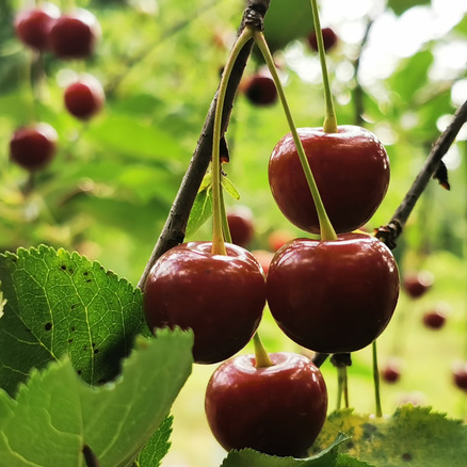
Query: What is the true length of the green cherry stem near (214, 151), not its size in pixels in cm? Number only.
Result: 3.7
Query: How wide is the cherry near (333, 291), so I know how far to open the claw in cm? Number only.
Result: 2.1
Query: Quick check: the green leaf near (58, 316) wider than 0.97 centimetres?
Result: Yep
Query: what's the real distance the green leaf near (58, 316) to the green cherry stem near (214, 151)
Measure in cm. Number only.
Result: 3.6
